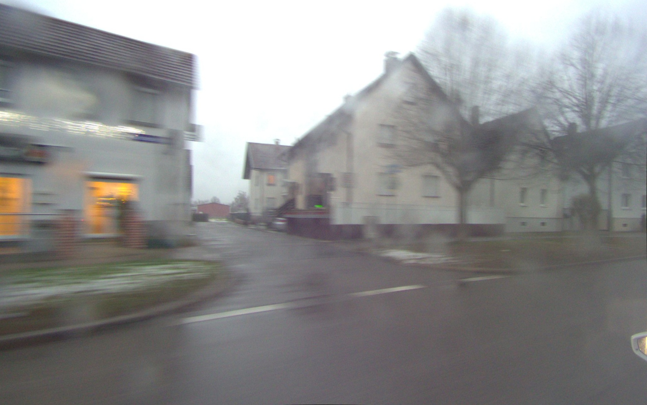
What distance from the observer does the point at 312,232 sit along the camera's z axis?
17.4 meters

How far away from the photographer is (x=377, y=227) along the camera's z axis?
16351mm

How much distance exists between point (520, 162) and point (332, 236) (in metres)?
18.5

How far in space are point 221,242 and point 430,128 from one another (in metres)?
8.97

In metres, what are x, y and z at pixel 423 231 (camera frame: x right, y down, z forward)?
(5.28, 1.35, 17.97)

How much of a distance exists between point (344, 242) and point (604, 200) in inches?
1183

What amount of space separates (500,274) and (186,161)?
12.4 m

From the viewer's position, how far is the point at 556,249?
11.0 m

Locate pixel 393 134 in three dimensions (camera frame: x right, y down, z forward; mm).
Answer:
(4124, -4098, 20252)

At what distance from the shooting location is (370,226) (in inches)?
625

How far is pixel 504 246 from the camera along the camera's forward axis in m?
11.5

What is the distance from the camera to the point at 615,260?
10485 mm

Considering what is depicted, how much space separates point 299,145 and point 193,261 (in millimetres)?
21631

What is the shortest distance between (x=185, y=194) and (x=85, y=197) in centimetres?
341

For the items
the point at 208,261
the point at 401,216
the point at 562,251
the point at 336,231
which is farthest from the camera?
the point at 401,216

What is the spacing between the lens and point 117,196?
11.8 metres

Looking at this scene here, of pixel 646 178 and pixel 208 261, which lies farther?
pixel 646 178

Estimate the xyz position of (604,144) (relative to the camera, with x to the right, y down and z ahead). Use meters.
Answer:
(13.75, -2.88, 16.37)

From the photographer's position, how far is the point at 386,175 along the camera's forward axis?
11.4 meters

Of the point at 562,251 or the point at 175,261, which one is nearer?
the point at 175,261

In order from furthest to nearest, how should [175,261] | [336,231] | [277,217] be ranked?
[277,217] > [336,231] > [175,261]

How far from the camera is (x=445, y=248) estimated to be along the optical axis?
10.8 m

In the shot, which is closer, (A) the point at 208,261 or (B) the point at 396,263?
(A) the point at 208,261
